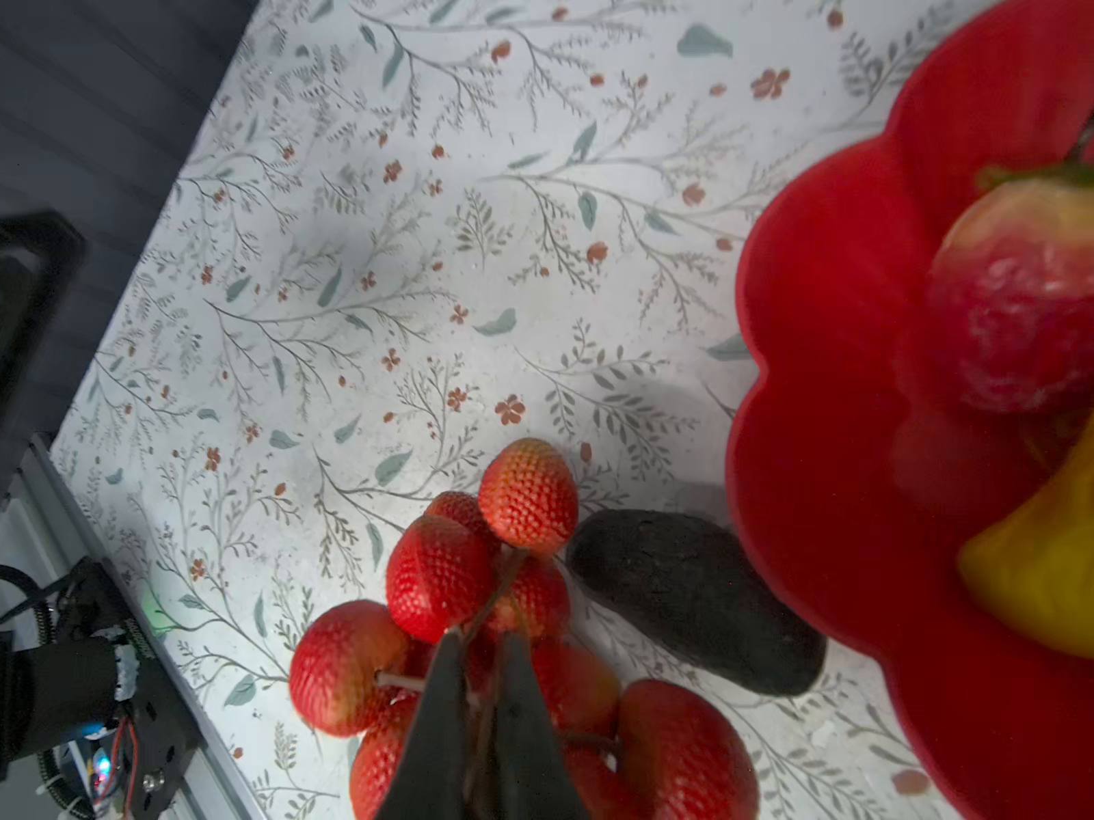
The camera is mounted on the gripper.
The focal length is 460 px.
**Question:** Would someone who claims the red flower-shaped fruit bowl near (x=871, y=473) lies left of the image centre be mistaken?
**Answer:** Yes.

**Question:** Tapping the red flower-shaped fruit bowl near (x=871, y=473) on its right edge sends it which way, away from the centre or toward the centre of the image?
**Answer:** Toward the centre.

